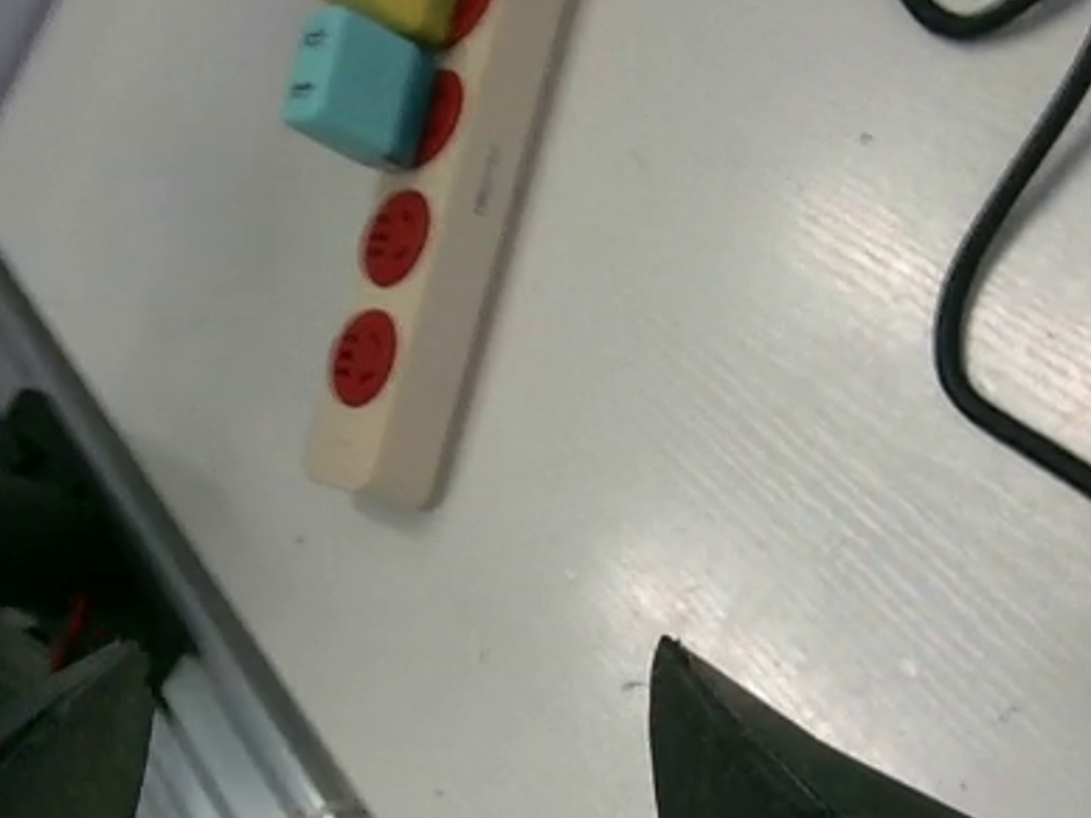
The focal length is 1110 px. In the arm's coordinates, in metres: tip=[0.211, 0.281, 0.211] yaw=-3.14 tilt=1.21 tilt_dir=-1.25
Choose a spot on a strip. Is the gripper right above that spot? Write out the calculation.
Strip: pixel (454, 178)
Spot straight below the gripper: (889, 730)
Offset right in the picture ≈ -0.119 m
Offset up in the picture ≈ 0.191 m
Picture right, in the arm's axes = (cos(yaw), sin(yaw)) = (cos(-3.14), sin(-3.14)) = (-1.000, -0.002)
Picture up, in the arm's axes = (-sin(yaw), cos(yaw)) = (0.002, -1.000)
Move = offset right × picture right + offset up × picture up = -0.119 × (-1.000, -0.002) + 0.191 × (0.002, -1.000) = (0.119, -0.191) m
Target = tip + move = (0.211, 0.281) + (0.119, -0.191) = (0.330, 0.090) m
Length of the move = √(0.119² + (-0.191)²) = 0.225 m
Lined up (within 0.02 m)? 0.225 ≥ 0.02, so no
